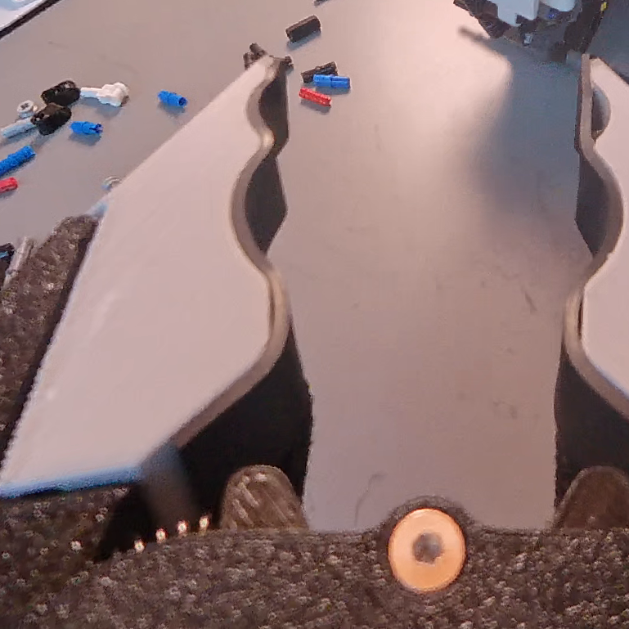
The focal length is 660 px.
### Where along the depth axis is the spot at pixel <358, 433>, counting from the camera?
about 8.2 in

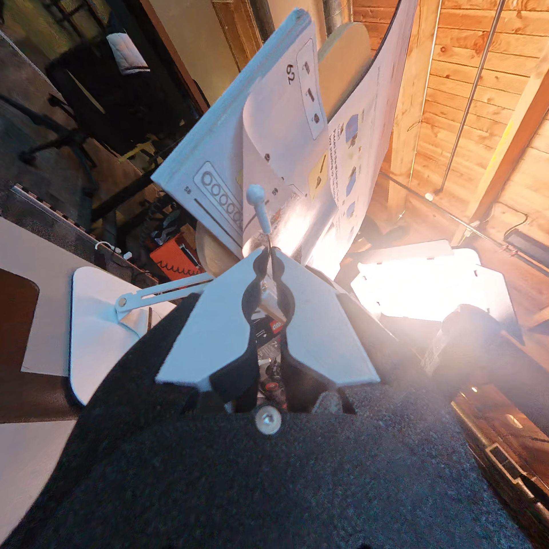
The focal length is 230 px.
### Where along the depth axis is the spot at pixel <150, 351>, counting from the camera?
about 2.8 in

